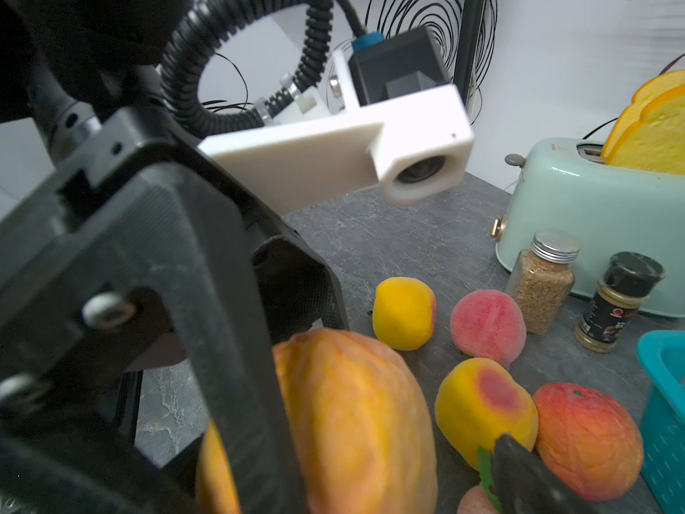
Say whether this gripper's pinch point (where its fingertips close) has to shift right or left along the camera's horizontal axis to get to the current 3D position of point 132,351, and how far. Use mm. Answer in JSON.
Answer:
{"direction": "left", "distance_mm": 52}

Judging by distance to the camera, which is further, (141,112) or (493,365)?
(493,365)

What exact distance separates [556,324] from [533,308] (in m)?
0.07

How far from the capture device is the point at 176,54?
3.28 inches

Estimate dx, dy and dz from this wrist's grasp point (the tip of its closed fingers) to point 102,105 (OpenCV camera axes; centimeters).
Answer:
(-8.9, -10.0, 0.9)

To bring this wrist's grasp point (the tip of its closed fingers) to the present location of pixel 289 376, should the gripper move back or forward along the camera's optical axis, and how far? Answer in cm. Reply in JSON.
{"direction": "back", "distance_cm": 1.8}

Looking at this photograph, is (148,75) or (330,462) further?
(148,75)

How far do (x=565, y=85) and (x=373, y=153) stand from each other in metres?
0.66

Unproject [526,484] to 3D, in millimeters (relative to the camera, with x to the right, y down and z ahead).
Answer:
(49, 56, 73)

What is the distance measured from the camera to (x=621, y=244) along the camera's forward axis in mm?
313

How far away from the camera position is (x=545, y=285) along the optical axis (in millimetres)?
296

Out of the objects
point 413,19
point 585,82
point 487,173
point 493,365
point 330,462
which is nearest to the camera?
point 330,462

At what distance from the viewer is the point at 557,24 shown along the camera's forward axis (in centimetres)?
51.8

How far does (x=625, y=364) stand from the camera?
30.3 cm

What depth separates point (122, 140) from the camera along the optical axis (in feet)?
0.22

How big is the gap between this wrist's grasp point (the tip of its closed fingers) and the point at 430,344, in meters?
0.27

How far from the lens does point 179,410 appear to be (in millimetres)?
296

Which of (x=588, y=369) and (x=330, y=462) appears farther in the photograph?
(x=588, y=369)

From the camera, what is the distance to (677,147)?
0.27m

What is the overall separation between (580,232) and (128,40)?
0.43 m

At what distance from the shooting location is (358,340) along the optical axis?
3.56 inches

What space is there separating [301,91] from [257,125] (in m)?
0.02

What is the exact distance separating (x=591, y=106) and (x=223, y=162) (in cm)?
67.2

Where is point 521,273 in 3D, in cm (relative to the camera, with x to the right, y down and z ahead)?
(20.1, 1.7, 31.3)

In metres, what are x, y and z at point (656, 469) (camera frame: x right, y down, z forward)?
(0.240, 0.151, 0.209)

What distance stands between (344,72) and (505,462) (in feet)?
0.41

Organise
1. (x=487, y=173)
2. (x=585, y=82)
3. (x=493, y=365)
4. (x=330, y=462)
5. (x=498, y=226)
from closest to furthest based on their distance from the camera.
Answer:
(x=330, y=462)
(x=493, y=365)
(x=498, y=226)
(x=585, y=82)
(x=487, y=173)
